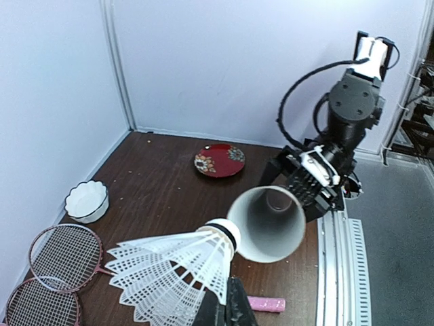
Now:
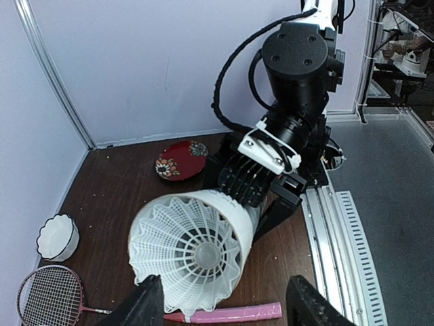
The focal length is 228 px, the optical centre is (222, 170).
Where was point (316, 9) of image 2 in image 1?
[368, 59]
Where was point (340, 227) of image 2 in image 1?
[347, 249]
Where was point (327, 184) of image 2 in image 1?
[342, 210]
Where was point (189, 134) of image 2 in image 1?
[228, 139]
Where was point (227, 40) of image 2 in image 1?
[283, 64]
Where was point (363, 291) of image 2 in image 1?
[356, 307]
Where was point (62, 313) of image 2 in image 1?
[76, 270]
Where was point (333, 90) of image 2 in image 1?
[370, 128]
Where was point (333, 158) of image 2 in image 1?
[351, 190]
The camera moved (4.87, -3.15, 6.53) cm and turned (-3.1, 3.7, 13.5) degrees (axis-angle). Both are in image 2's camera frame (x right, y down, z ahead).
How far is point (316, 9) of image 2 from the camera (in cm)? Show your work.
Match in image 1: (368, 59)
Lens distortion: too large to triangulate
Estimated depth ~ 27.2 cm
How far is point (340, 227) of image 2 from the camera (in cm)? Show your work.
Match in image 1: (347, 249)
Lens distortion: too large to triangulate
Estimated depth ~ 43.9 cm
